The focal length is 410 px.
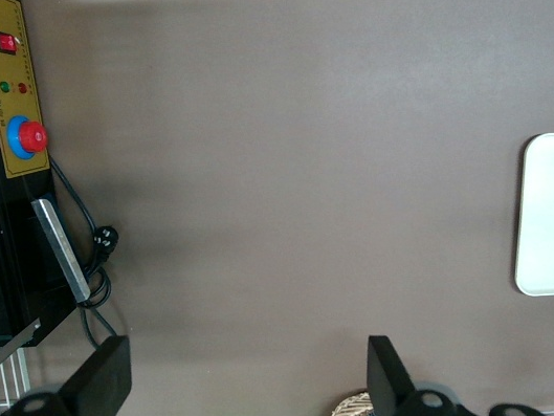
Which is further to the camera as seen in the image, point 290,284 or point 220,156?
point 290,284

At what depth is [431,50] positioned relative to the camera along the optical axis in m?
0.56

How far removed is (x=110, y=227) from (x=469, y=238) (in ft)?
1.80

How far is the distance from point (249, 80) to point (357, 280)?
348 millimetres

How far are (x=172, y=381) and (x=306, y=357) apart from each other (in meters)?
0.23

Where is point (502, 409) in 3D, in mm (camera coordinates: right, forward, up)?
(51, 91, -46)

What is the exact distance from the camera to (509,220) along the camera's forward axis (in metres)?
0.62

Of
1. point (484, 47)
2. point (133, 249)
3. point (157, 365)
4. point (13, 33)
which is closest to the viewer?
point (13, 33)

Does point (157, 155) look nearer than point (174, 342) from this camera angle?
Yes

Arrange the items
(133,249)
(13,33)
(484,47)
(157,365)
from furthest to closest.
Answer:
(157,365) > (133,249) > (484,47) > (13,33)

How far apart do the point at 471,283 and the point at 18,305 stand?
641mm

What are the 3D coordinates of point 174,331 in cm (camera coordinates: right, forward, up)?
(-16.6, 66.8, -20.0)

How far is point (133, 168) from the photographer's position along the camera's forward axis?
0.61m

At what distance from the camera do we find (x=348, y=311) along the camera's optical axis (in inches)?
25.95

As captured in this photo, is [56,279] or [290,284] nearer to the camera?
[56,279]

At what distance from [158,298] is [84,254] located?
0.13 m

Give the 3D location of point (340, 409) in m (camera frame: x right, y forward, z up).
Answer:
(0.104, 0.662, -0.326)

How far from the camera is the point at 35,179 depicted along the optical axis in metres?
0.55

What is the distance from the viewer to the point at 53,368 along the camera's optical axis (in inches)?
27.12

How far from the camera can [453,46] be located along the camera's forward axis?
22.01 inches

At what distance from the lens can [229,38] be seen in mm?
564

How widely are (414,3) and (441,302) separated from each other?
45.6 centimetres

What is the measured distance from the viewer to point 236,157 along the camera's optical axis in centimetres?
60.1
